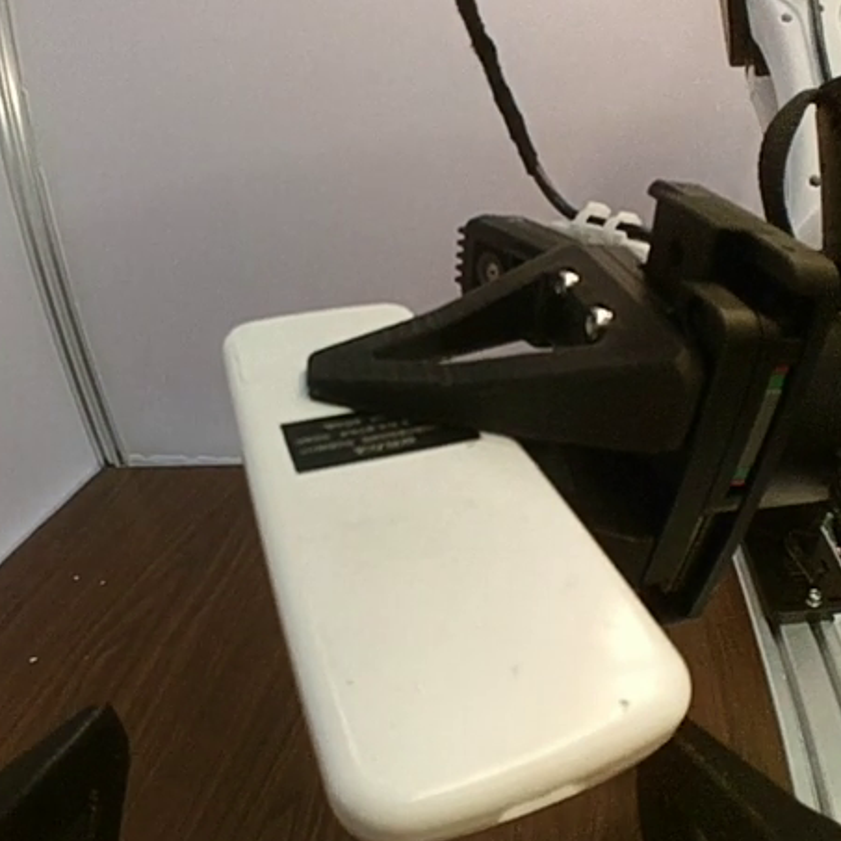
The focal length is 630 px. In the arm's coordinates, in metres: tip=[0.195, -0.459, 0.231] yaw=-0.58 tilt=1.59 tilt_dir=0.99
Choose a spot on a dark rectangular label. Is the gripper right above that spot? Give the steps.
Dark rectangular label: pixel (335, 440)
Spot straight below the gripper: (380, 751)
Offset right in the image ≈ -0.003 m
Offset up in the image ≈ 0.046 m
Image right, in the arm's axes = (cos(yaw), sin(yaw)) = (cos(-0.58), sin(-0.58)) = (0.836, -0.548)
Image up, in the arm's axes = (-sin(yaw), cos(yaw)) = (0.548, 0.836)
Move = offset right × image right + offset up × image up = -0.003 × (0.836, -0.548) + 0.046 × (0.548, 0.836) = (0.023, 0.040) m
Goal = tip + move = (0.195, -0.459) + (0.023, 0.040) = (0.218, -0.419) m
Length of the move = √(0.023² + 0.040²) = 0.046 m
Lined up (within 0.02 m)? 0.046 ≥ 0.02, so no
